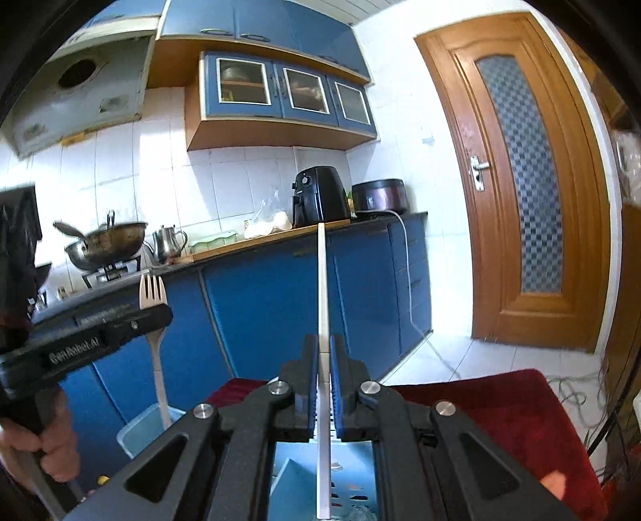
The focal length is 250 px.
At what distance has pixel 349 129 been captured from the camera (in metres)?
1.21

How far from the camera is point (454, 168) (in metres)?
1.12

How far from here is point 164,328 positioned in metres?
0.17

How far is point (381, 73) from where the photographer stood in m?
1.18

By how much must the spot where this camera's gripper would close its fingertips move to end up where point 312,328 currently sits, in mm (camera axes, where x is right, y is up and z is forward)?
(-32, -137, 718)

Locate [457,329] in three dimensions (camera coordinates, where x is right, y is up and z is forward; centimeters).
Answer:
(86.6, -32.6, 136.9)

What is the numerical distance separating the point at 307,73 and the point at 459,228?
121.5 cm

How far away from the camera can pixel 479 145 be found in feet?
3.04

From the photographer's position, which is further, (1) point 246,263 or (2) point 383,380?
(2) point 383,380

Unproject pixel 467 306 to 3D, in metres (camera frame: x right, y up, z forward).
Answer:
(0.880, -0.169, 1.288)

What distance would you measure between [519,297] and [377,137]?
1306mm

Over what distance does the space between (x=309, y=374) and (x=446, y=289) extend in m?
1.49

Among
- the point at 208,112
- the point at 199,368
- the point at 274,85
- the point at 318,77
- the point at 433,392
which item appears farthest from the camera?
the point at 318,77

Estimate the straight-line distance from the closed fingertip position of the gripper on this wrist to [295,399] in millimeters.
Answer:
53

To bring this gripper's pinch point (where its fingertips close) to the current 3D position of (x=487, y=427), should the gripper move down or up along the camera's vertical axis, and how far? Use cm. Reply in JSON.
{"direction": "down", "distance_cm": 14.3}

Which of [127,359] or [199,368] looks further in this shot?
[199,368]

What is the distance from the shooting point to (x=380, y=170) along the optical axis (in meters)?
1.48

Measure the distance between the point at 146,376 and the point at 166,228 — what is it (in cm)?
60.8

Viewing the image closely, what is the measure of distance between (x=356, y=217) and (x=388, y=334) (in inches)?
27.04

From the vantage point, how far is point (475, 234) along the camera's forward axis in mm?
1107

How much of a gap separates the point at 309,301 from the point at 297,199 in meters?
0.52

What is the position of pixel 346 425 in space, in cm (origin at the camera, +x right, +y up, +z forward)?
(0.8, -4.7, 6.8)

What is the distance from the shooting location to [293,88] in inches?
37.47

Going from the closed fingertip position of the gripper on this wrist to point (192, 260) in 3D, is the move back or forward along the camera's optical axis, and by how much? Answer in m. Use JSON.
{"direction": "forward", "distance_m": 0.423}

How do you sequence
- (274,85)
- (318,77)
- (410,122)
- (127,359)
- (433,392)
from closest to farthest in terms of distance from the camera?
(433,392)
(127,359)
(274,85)
(318,77)
(410,122)

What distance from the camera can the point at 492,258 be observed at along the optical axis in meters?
1.06

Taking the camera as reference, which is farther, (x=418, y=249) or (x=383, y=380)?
(x=418, y=249)
